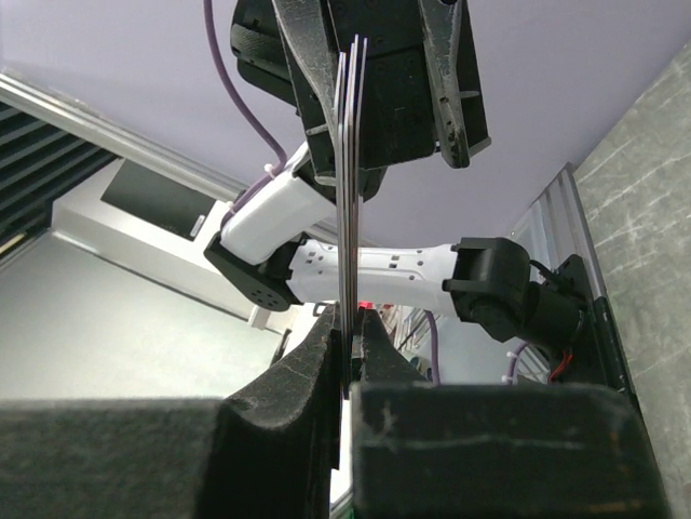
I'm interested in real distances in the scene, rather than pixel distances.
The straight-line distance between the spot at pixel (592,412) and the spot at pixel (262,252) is four hundred eighty-eight millimetres.
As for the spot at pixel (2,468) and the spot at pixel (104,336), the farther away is the spot at pixel (104,336).
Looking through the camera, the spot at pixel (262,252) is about five hundred seven millimetres away.
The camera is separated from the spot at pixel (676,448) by three hundred twenty-three millimetres.
